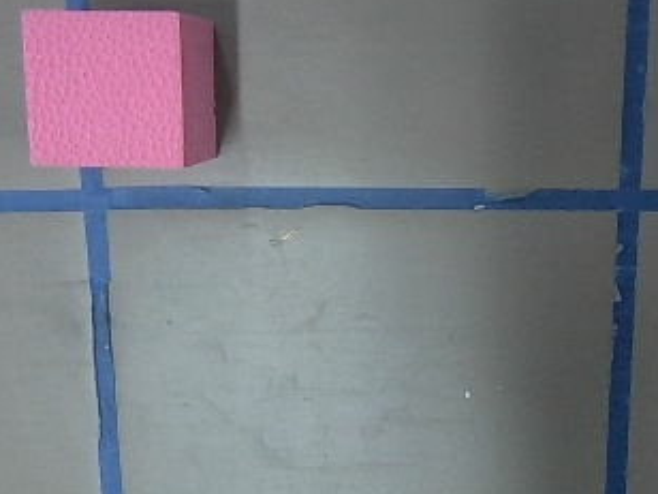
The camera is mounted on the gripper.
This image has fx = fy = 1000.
Relative to the camera, the pinkish-red block at (120,88) sits at a depth of 15.3in.
Of the spot at (603,437) and the spot at (176,161), the one in front from the camera's view is the spot at (176,161).
Measured from the camera, the spot at (319,193) is 17.7in away.
In the real scene, the pinkish-red block at (120,88) and the spot at (627,242) are separated by 8.8in, point to point.
In camera coordinates, the spot at (627,242) has a depth of 17.2in.
The real-world distance between the spot at (176,161) and the spot at (421,103) is approximately 4.4in.
The camera is separated from the spot at (80,31) by 15.3in.
Measured in 3D, the distance from the spot at (80,31) to the spot at (319,193) is 4.8in.
